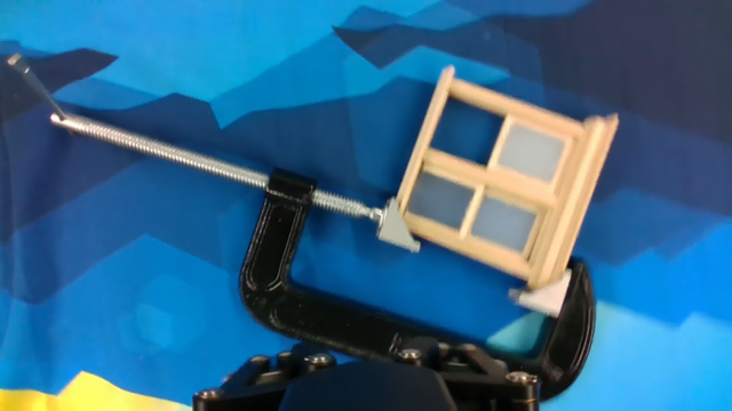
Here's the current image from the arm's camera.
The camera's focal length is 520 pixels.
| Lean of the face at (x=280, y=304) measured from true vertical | 87 deg |
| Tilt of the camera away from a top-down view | 1 deg |
